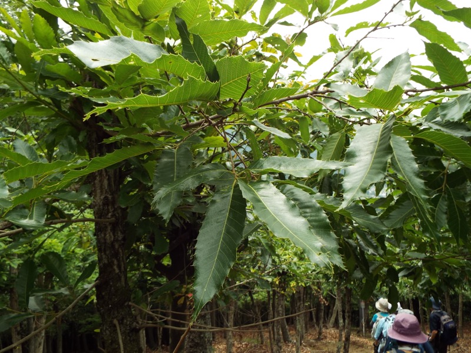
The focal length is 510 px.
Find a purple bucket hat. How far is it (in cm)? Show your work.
Location: (407, 329)
Opposite edges: (392, 323), (427, 339)
Size in pixels = √((427 − 392)² + (339 − 323)²) = 38 px
Real size ≈ 33.9 cm
Distance from the camera = focal length × real size / size in pixels = 510 × 33.9 / 38 = 455.0 cm
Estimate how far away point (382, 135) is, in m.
2.06
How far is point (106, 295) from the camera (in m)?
2.46
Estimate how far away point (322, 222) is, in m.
2.05
